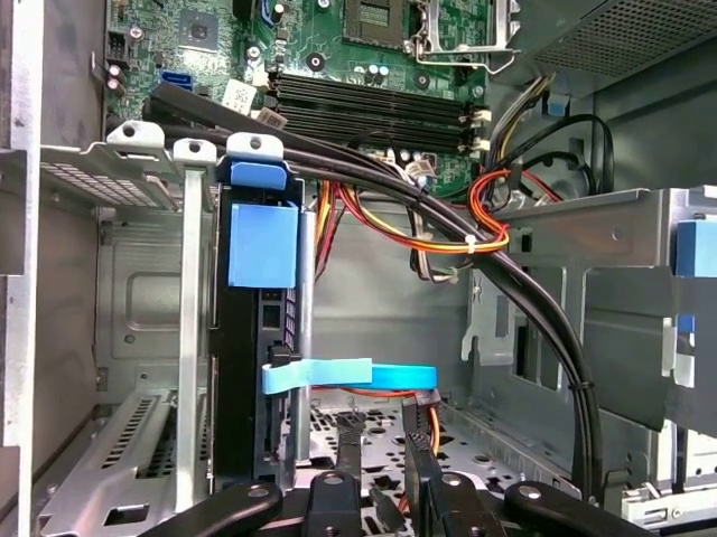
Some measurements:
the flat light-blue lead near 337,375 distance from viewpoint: 14.0 cm
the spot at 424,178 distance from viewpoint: 29.5 cm
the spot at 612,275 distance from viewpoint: 21.1 cm
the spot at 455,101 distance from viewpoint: 30.6 cm
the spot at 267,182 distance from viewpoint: 13.6 cm
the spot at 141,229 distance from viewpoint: 27.0 cm
